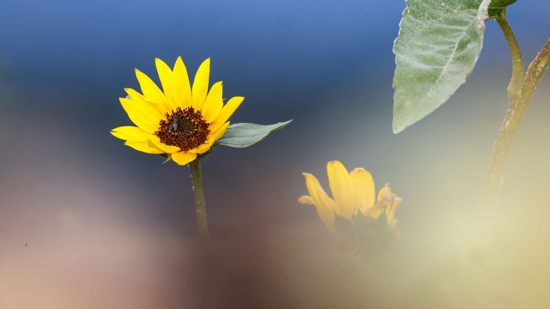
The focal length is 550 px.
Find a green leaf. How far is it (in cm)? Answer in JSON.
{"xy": [247, 134], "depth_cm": 30.2}
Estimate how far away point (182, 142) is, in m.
0.301
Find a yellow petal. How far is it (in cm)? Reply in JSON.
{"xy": [321, 201], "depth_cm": 29.9}
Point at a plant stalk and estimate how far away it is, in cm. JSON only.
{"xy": [200, 204], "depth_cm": 30.8}
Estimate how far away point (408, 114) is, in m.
0.224
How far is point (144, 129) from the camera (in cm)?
31.3
